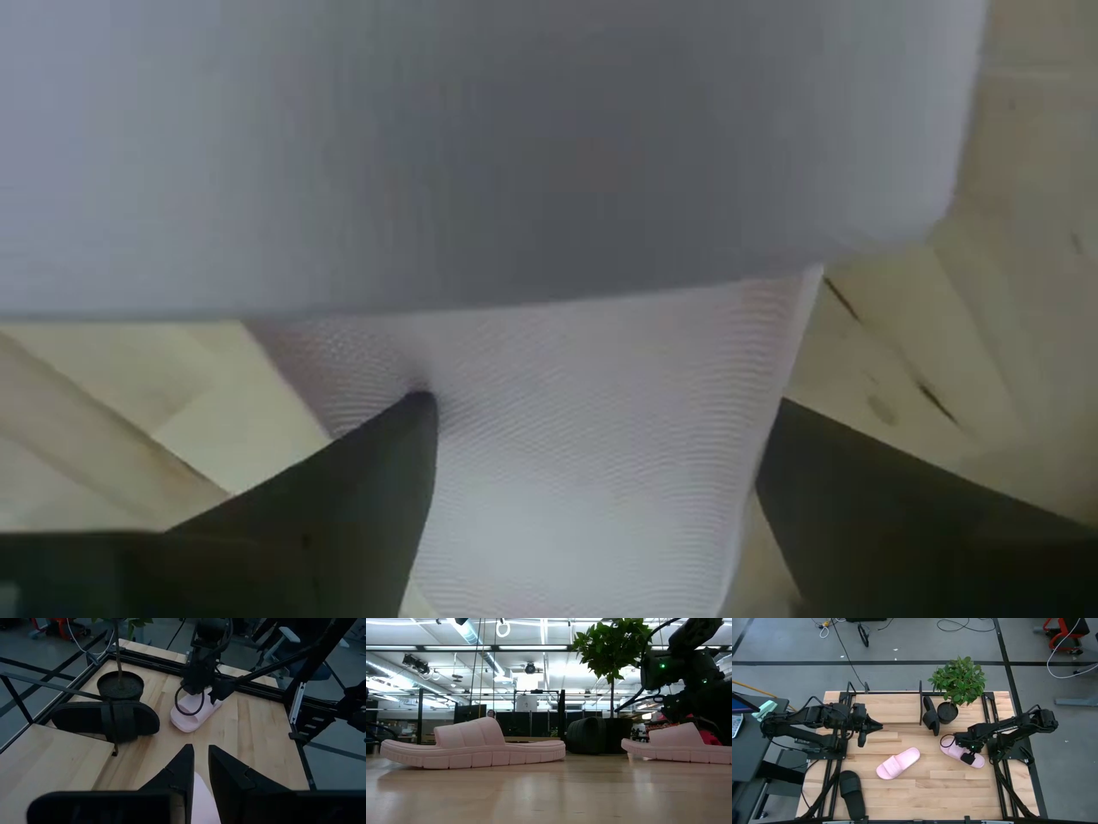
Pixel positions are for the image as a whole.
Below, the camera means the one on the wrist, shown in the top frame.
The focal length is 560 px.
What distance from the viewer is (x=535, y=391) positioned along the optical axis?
0.115 metres

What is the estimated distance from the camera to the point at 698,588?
0.461ft

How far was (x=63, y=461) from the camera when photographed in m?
0.163

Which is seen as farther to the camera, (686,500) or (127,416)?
(127,416)

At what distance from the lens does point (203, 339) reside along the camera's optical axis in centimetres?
12.6

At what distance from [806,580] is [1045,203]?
68 mm

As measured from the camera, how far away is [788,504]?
0.296 feet

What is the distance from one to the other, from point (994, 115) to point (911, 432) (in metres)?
0.062

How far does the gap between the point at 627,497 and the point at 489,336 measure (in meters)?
0.051

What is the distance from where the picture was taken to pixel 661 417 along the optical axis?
0.115 m

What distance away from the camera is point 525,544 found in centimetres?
13.9

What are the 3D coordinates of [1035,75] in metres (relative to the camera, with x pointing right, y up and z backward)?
(0.066, 0.032, -0.075)

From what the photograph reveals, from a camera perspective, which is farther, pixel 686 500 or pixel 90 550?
pixel 686 500

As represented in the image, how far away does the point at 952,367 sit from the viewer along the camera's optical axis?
101 mm

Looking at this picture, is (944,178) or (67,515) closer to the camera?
(944,178)

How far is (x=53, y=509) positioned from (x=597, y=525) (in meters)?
0.179

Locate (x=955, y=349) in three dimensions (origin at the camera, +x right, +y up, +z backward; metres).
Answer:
(0.073, -0.006, -0.099)
